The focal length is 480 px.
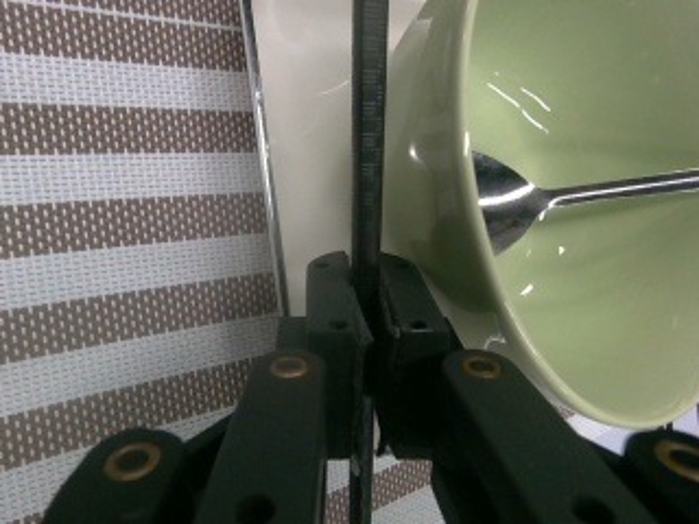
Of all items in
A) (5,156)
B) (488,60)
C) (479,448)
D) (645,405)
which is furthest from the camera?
(488,60)

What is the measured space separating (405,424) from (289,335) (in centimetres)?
2.6

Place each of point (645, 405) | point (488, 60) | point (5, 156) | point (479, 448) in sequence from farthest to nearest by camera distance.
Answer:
point (488, 60) → point (645, 405) → point (5, 156) → point (479, 448)

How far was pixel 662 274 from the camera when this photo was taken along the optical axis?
0.15 metres

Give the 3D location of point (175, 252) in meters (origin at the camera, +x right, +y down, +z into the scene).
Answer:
(-0.044, -0.002, 0.117)

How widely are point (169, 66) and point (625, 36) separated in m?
0.13

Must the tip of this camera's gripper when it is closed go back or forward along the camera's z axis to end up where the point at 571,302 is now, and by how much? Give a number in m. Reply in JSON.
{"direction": "forward", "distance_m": 0.049}

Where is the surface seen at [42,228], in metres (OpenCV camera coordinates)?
(-0.068, -0.007, 0.100)

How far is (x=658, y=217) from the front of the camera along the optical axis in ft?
0.53

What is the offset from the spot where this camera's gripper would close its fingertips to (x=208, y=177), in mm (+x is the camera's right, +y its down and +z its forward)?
(-38, -29, 8)

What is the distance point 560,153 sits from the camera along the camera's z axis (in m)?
0.17

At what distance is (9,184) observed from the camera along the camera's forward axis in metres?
0.10

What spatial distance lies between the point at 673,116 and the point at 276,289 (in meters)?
0.13

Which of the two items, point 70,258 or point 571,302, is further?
point 571,302

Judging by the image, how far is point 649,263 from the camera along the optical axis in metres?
0.16

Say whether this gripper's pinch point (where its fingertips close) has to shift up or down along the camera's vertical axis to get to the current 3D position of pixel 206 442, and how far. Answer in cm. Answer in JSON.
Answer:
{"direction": "down", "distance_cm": 1.8}

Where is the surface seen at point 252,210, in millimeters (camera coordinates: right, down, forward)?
(-27, -14, 129)

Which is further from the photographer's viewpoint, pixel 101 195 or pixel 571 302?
pixel 571 302

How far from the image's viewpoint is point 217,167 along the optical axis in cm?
12.3

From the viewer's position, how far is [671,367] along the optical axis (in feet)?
0.43

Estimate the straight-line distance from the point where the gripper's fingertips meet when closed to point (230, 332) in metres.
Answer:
0.04

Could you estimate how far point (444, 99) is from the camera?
8.3cm

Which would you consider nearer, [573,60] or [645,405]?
[645,405]

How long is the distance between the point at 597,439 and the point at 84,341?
21.8cm

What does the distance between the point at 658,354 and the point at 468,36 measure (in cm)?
10.5

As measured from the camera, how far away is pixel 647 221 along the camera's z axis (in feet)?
0.54
